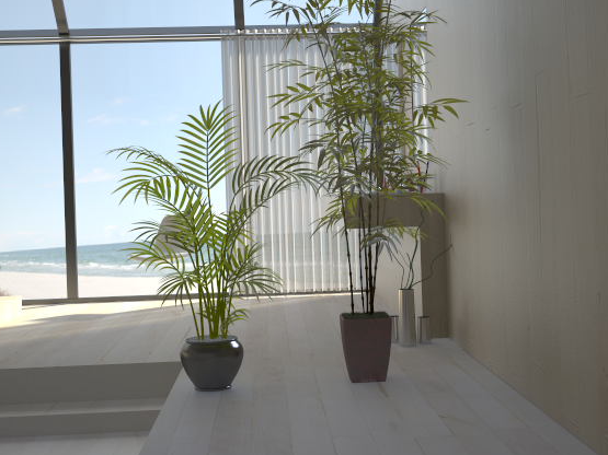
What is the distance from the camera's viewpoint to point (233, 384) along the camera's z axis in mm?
4090

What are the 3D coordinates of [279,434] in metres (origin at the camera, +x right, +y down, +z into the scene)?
(-0.08, 0.68, 3.20)

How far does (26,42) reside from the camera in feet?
24.6

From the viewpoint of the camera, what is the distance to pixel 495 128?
3918 mm

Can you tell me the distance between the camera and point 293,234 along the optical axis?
24.9 feet

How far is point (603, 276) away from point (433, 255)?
8.01ft

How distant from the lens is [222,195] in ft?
58.9

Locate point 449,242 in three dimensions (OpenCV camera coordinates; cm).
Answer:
(76, 8, 502)

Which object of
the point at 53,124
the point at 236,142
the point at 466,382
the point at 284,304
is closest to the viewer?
the point at 466,382

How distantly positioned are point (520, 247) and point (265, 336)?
2207 mm

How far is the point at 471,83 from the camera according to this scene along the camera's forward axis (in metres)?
4.34

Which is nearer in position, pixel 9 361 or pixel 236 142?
pixel 9 361

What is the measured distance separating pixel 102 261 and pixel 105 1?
474cm

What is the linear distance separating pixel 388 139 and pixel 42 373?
2.02m

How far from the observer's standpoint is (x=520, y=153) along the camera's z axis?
3.54 meters

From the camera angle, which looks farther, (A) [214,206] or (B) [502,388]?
(A) [214,206]

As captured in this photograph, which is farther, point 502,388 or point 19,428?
point 19,428

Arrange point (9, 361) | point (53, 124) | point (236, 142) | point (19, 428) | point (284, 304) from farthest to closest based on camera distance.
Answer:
point (53, 124) > point (236, 142) > point (284, 304) > point (9, 361) > point (19, 428)

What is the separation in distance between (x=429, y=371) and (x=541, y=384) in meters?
0.88

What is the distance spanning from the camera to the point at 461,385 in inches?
153

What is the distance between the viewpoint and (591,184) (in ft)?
9.13

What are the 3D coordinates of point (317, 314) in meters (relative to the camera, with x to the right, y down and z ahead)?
(0.09, 0.57, 6.41)

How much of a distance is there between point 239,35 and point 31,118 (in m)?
10.7
